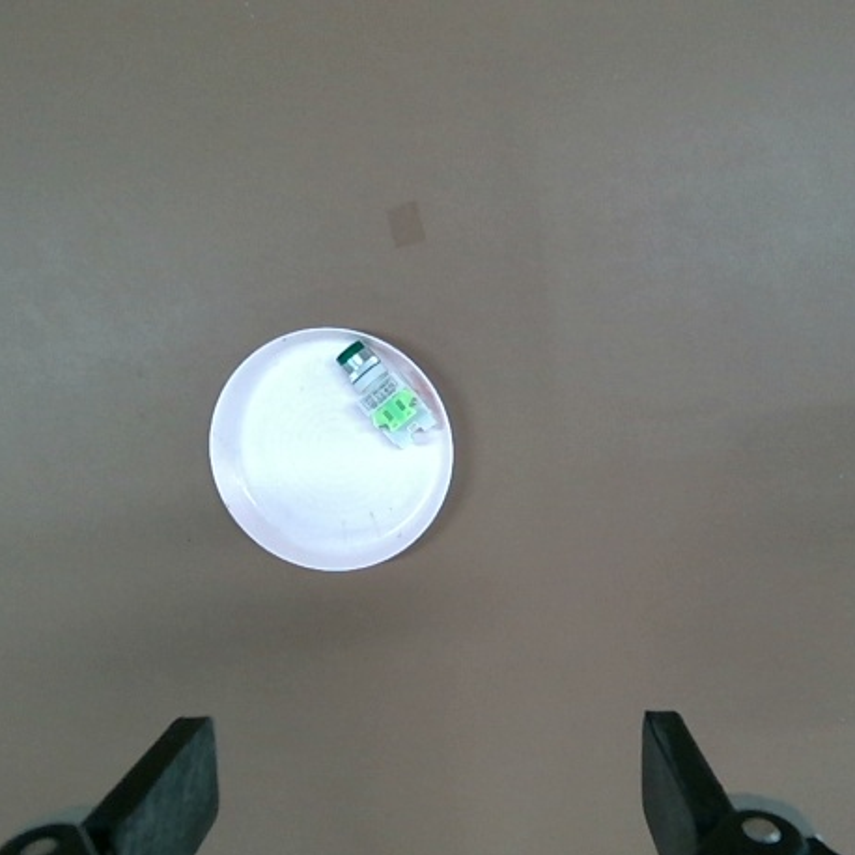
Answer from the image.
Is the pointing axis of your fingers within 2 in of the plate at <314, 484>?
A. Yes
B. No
B.

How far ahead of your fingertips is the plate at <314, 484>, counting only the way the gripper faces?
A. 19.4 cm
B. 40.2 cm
B.

